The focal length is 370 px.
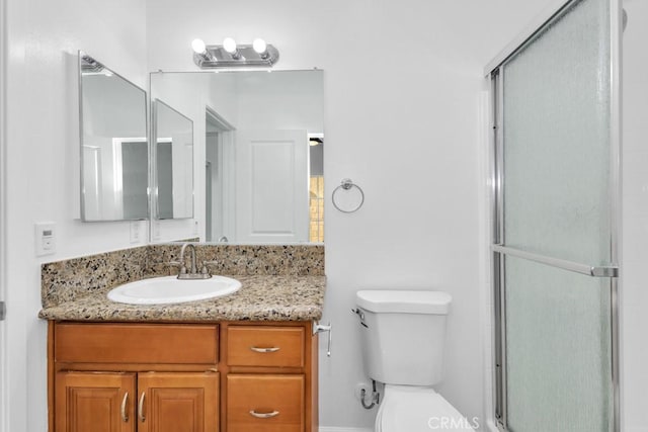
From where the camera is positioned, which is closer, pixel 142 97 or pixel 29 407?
pixel 29 407

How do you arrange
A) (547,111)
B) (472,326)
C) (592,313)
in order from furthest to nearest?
1. (472,326)
2. (547,111)
3. (592,313)

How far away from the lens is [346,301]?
1876mm

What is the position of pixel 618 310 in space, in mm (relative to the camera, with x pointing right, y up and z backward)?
(808, -259, -1025)

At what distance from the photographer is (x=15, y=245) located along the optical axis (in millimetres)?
1165

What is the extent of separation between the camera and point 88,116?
4.89 feet

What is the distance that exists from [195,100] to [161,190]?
0.50m

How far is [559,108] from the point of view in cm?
128

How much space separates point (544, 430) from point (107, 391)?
1.59 meters

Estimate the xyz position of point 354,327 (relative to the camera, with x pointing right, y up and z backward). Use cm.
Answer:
(16, -56, -188)

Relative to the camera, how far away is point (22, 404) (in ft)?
4.00

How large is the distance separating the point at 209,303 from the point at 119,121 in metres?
0.96

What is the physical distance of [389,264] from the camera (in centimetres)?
187

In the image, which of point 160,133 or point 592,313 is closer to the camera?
point 592,313

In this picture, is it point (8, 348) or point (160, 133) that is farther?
point (160, 133)

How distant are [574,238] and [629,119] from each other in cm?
60

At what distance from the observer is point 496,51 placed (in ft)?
6.07

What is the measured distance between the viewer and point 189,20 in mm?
1937

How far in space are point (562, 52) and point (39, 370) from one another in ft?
6.78

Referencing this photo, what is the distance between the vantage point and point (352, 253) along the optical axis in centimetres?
188

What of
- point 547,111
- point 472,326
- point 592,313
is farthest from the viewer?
point 472,326

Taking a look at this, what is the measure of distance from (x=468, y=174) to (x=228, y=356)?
1372mm

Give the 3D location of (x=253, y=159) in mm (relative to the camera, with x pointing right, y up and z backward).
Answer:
(-360, 290, -1909)
